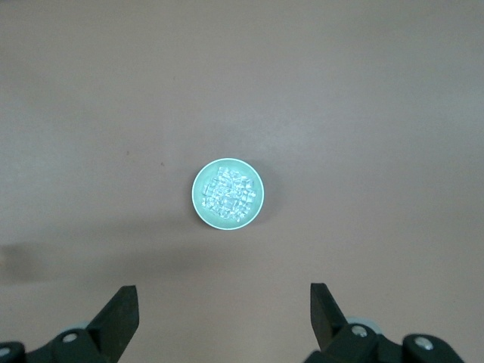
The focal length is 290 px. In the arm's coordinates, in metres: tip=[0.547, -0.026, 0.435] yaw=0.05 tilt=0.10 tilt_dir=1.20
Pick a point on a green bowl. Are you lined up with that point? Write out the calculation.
Green bowl: pixel (207, 173)
Going straight down, the gripper lands at: (228, 207)
Error right in the picture ≈ -0.039 m
Error up in the picture ≈ 0.067 m
Picture right, in the arm's axes = (cos(yaw), sin(yaw)) = (cos(0.05), sin(0.05)) = (0.999, 0.050)
Picture up, in the arm's axes = (-sin(yaw), cos(yaw)) = (-0.050, 0.999)
Move = error right * picture right + error up * picture up = -0.039 * (0.999, 0.050) + 0.067 * (-0.050, 0.999) = (-0.042, 0.065) m
Target = tip + move = (0.547, -0.026) + (-0.042, 0.065) = (0.505, 0.039) m
Length of the move = sqrt((-0.042)^2 + 0.065^2) = 0.077 m
Lined up (within 0.02 m)? 0.077 >= 0.02, so no
